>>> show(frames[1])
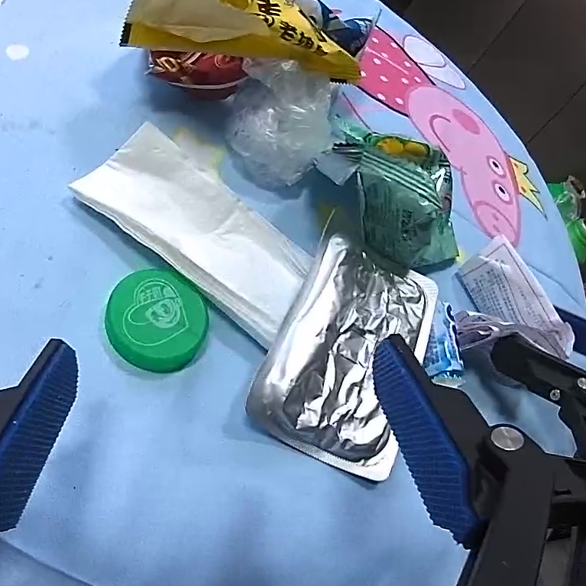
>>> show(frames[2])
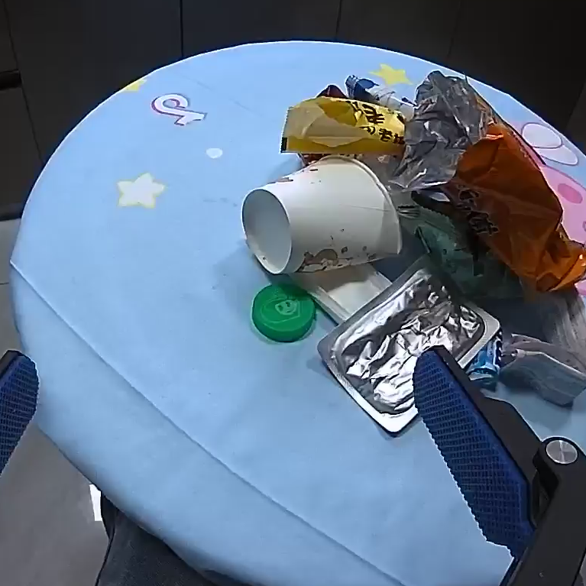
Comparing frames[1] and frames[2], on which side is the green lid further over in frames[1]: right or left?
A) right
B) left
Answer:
B
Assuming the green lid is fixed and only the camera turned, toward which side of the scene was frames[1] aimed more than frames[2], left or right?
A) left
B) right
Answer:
B
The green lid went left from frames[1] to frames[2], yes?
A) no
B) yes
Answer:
A
